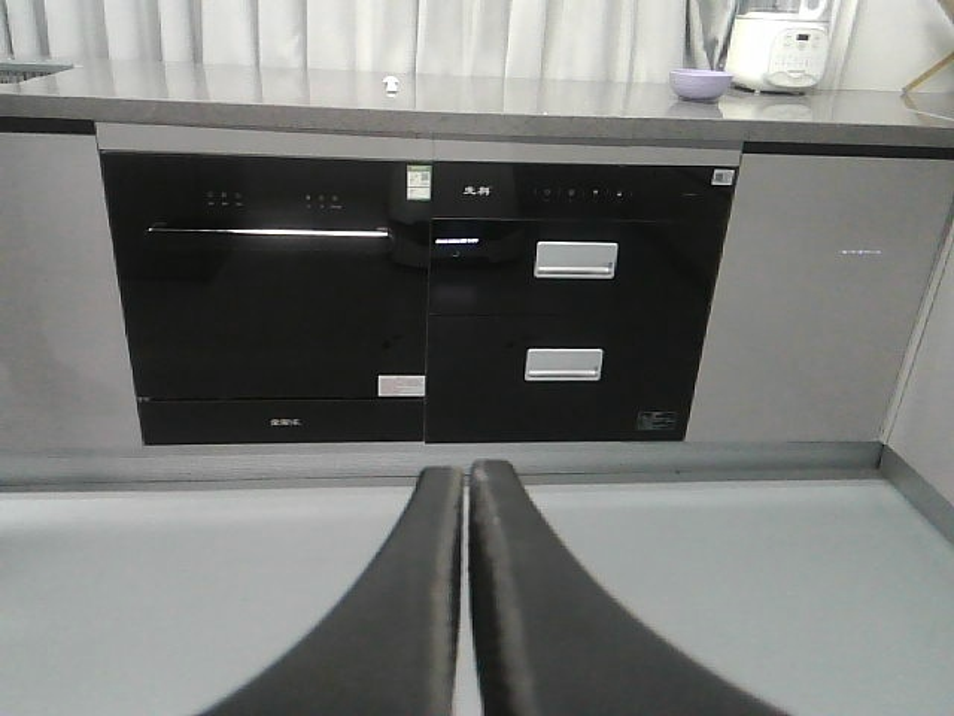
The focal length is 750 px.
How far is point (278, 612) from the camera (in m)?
1.320
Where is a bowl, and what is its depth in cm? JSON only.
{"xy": [696, 85], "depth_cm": 156.1}
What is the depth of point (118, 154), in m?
1.321
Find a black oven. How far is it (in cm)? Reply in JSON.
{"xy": [273, 272], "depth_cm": 143.6}
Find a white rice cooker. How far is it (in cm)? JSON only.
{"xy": [780, 36], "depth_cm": 173.2}
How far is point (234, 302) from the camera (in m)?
1.455
